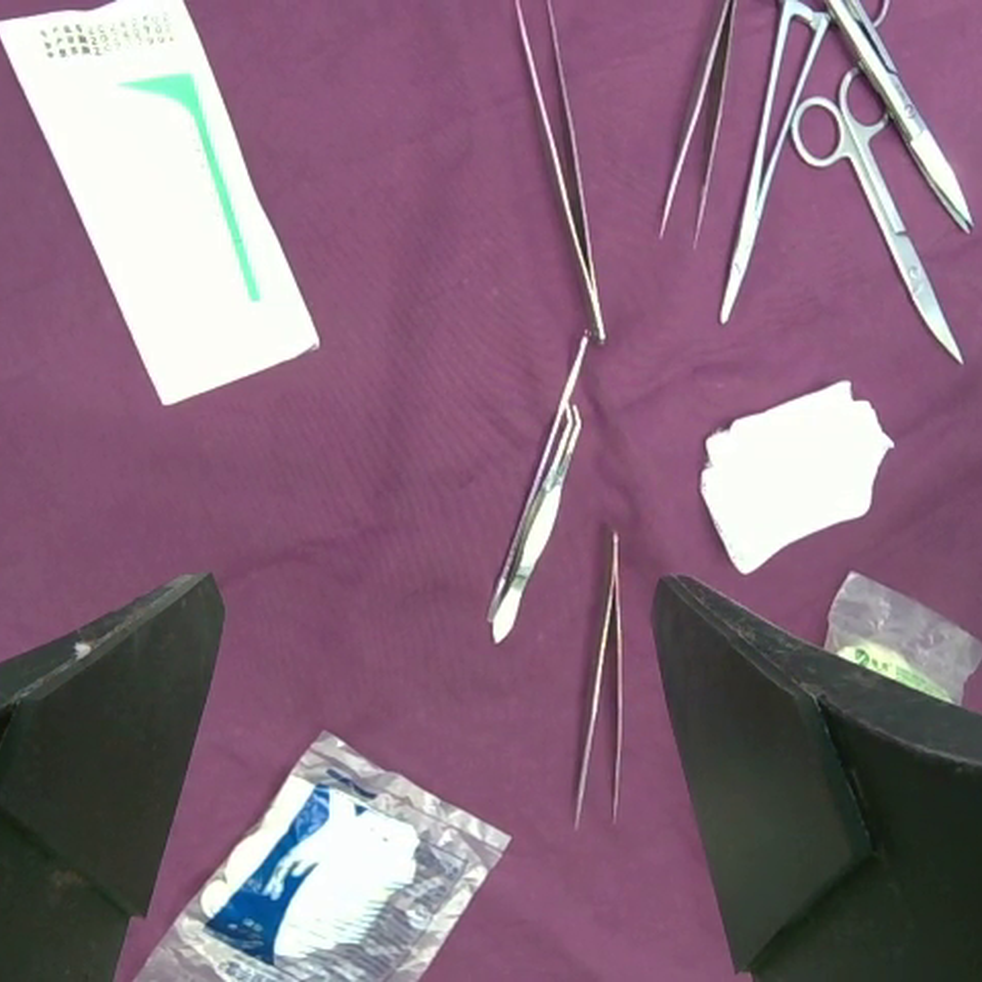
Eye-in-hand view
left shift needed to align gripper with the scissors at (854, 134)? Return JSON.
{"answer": false}
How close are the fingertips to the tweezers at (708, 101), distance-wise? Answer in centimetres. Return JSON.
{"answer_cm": 26.1}
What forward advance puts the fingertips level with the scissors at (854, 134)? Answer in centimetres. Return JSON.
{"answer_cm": 24.5}
